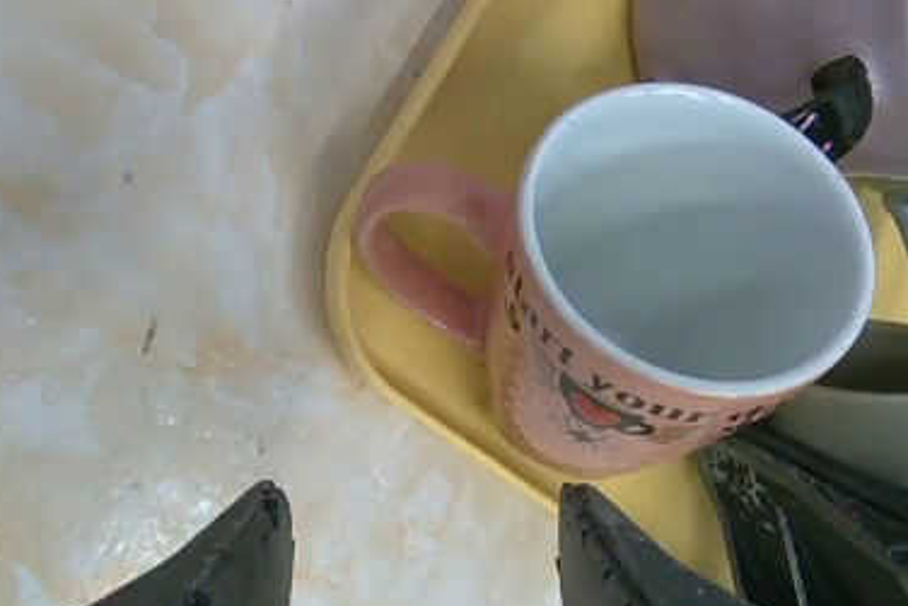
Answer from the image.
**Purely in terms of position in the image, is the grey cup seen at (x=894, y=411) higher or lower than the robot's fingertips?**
Higher.

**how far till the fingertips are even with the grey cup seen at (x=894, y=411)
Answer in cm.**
9.1 cm.

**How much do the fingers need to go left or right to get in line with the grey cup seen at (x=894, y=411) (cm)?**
13.6 cm right.

